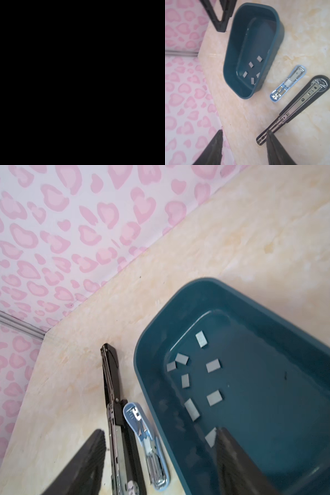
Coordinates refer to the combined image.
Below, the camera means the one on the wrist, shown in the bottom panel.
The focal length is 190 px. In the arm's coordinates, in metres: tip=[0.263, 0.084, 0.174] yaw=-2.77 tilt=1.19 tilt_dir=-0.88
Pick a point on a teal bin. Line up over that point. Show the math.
Teal bin: pixel (325, 350)
Going straight down, the gripper lands at: (251, 454)
Offset right in the picture ≈ 0.091 m
Offset up in the picture ≈ 0.057 m
Picture right, in the arm's axes = (cos(yaw), sin(yaw)) = (cos(-2.77), sin(-2.77)) = (-0.932, -0.363)
Picture up, in the arm's axes = (-sin(yaw), cos(yaw)) = (0.363, -0.932)
Move = offset right × picture right + offset up × picture up = 0.091 × (-0.932, -0.363) + 0.057 × (0.363, -0.932) = (-0.064, -0.086) m
Goal = tip + move = (0.263, 0.084) + (-0.064, -0.086) = (0.199, -0.002) m
Distance to move = √((-0.064)² + (-0.086)²) = 0.107 m
Already lined up (within 0.02 m)? 0.107 ≥ 0.02, so no
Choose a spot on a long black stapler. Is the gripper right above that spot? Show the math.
Long black stapler: pixel (110, 378)
Going straight down, the gripper lands at: (251, 454)
Offset right in the picture ≈ -0.224 m
Offset up in the picture ≈ 0.130 m
Picture right, in the arm's axes = (cos(yaw), sin(yaw)) = (cos(-2.77), sin(-2.77)) = (-0.932, -0.363)
Picture up, in the arm's axes = (-sin(yaw), cos(yaw)) = (0.363, -0.932)
Move = offset right × picture right + offset up × picture up = -0.224 × (-0.932, -0.363) + 0.130 × (0.363, -0.932) = (0.256, -0.040) m
Goal = tip + move = (0.263, 0.084) + (0.256, -0.040) = (0.519, 0.044) m
Distance to move = √(0.256² + (-0.040)²) = 0.259 m
Lined up (within 0.02 m)? 0.259 ≥ 0.02, so no
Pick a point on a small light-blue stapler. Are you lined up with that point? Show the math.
Small light-blue stapler: pixel (144, 433)
Going straight down, the gripper lands at: (251, 454)
Offset right in the picture ≈ -0.138 m
Offset up in the picture ≈ 0.031 m
Picture right, in the arm's axes = (cos(yaw), sin(yaw)) = (cos(-2.77), sin(-2.77)) = (-0.932, -0.363)
Picture up, in the arm's axes = (-sin(yaw), cos(yaw)) = (0.363, -0.932)
Move = offset right × picture right + offset up × picture up = -0.138 × (-0.932, -0.363) + 0.031 × (0.363, -0.932) = (0.140, 0.021) m
Goal = tip + move = (0.263, 0.084) + (0.140, 0.021) = (0.403, 0.105) m
Distance to move = √(0.140² + 0.021²) = 0.142 m
Lined up (within 0.02 m)? 0.142 ≥ 0.02, so no
